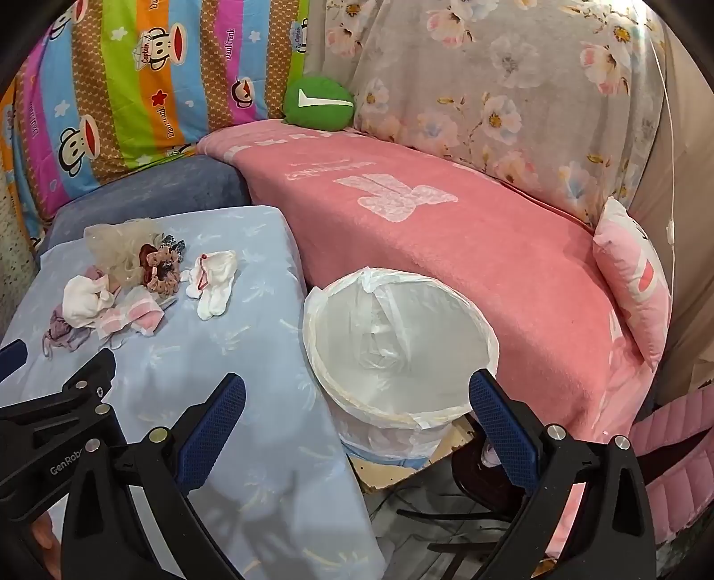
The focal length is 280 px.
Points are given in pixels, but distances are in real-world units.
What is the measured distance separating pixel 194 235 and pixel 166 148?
760mm

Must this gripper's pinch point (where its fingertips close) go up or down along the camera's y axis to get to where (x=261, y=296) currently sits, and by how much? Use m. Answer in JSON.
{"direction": "up", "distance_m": 0.041}

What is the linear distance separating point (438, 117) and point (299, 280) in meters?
0.90

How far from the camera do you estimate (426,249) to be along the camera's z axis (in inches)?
17.21

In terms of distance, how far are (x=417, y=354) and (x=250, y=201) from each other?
0.75m

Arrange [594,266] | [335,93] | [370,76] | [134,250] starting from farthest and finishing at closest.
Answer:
1. [335,93]
2. [370,76]
3. [594,266]
4. [134,250]

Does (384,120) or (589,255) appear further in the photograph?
(384,120)

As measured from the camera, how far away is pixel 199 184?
704mm

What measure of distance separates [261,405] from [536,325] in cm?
37.3

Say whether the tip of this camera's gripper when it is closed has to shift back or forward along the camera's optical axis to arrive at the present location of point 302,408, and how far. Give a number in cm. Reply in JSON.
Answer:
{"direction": "forward", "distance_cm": 12.7}

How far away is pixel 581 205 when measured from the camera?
25.74 inches

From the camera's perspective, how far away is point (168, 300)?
12.47 inches

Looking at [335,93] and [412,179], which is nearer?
[412,179]

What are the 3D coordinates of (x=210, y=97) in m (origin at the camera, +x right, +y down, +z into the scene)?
(-0.603, -0.819, 0.772)

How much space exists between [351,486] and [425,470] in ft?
2.72

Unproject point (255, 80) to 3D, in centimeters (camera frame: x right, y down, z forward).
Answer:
(-45.6, -96.7, 86.3)

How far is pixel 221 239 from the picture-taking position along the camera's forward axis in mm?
451

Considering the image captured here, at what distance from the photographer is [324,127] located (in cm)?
111.4

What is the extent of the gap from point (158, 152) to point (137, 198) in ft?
1.23

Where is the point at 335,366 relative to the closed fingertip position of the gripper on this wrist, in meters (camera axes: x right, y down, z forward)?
(-0.041, 0.078, 0.334)

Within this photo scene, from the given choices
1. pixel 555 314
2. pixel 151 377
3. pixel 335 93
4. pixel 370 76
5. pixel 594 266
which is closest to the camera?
pixel 151 377

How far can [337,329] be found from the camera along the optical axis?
0.42 metres

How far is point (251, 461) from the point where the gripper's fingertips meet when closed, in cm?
16.8

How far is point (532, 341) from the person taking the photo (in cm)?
33.4

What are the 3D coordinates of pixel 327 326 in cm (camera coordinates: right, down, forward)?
(-4.3, 3.7, 37.6)

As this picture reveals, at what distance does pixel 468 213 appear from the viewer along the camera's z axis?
22.73 inches

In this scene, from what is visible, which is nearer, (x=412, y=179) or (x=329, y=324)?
(x=329, y=324)
